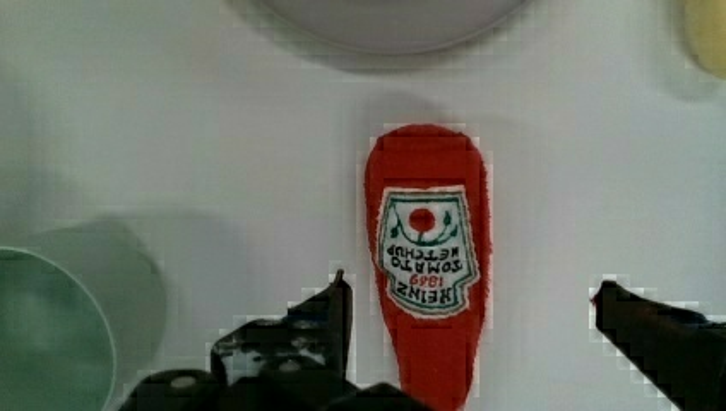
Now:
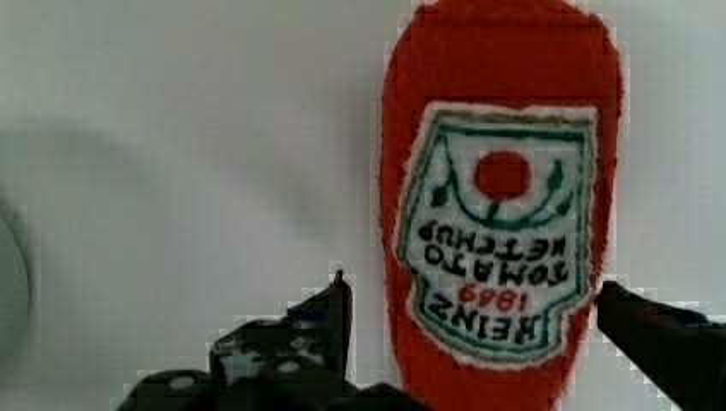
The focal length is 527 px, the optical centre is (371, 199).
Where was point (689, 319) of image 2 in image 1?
on the gripper
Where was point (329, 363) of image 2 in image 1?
on the gripper
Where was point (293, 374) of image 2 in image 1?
on the gripper
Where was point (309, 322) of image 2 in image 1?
on the gripper
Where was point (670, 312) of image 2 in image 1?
on the gripper
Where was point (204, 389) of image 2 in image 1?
on the gripper
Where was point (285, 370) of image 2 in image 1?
on the gripper
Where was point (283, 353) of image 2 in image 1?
on the gripper
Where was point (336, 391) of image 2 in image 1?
on the gripper
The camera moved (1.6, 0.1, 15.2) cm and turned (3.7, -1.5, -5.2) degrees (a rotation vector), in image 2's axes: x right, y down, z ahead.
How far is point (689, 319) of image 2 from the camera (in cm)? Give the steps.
In image 1: it moves with the camera, so can't triangulate
Depth by eye ≈ 12.7 cm
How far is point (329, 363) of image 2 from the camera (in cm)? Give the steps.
In image 1: it moves with the camera, so can't triangulate
Depth by eye ≈ 11.3 cm
